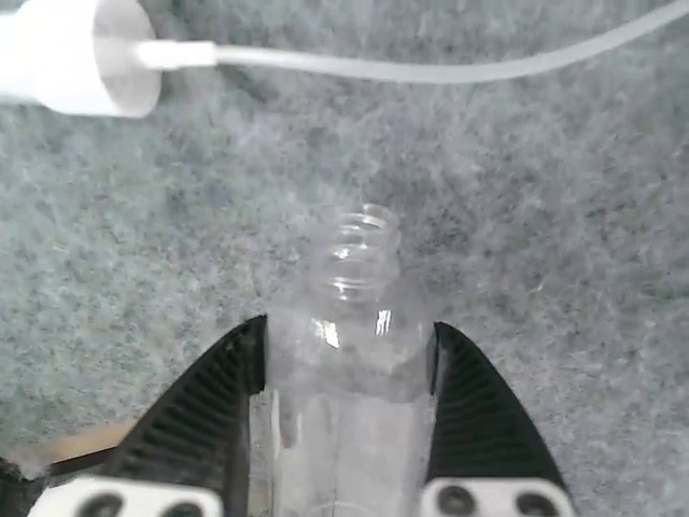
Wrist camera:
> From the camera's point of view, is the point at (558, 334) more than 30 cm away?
no
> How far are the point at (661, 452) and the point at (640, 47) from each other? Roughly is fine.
The real-world distance between the point at (661, 452) and the point at (640, 47) is approximately 13 cm.
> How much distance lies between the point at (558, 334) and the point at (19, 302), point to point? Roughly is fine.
From the point at (558, 334) to the point at (19, 302) it is 16 cm.
